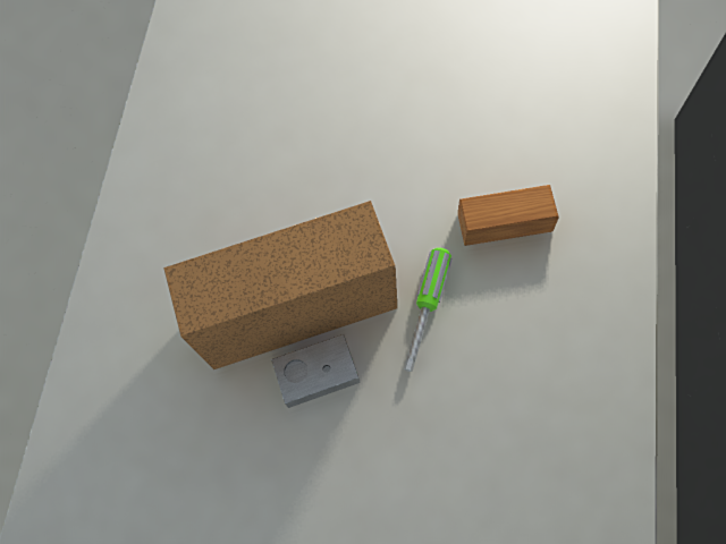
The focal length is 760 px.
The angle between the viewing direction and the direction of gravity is 21 degrees.
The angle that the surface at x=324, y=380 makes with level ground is 0 degrees.
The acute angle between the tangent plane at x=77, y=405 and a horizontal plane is 0 degrees.
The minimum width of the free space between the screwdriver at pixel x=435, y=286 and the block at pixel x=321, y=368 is 4.0 cm.
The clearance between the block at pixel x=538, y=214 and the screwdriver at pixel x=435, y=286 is 1.9 cm.
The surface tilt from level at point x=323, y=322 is 90 degrees.
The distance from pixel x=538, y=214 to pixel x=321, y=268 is 21.8 cm.
